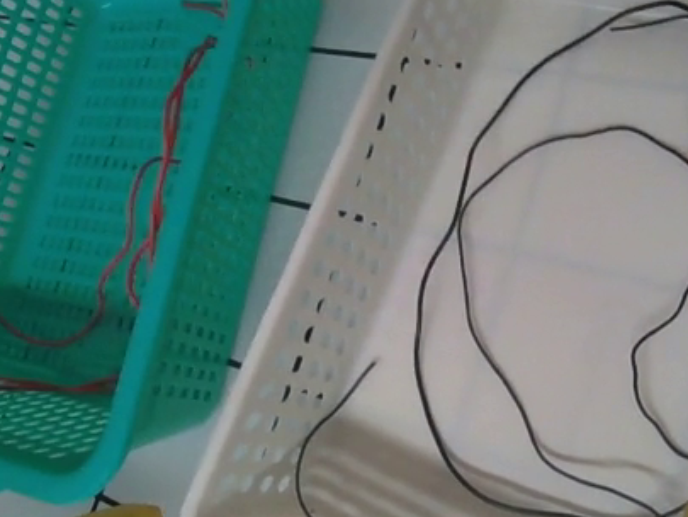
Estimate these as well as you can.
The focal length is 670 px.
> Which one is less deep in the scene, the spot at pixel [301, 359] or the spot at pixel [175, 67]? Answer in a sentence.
Of the spot at pixel [301, 359] and the spot at pixel [175, 67], the camera is closer to the spot at pixel [301, 359].
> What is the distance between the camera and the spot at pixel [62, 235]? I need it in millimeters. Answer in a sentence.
The spot at pixel [62, 235] is at a depth of 477 millimeters.
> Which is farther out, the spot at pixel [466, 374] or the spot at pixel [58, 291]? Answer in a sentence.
In this photo, of the spot at pixel [466, 374] and the spot at pixel [58, 291], the more distant one is the spot at pixel [58, 291].
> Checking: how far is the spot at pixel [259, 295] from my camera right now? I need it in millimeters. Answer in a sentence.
Looking through the camera, the spot at pixel [259, 295] is about 398 millimeters away.
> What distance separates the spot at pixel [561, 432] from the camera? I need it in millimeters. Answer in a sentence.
In camera coordinates, the spot at pixel [561, 432] has a depth of 299 millimeters.
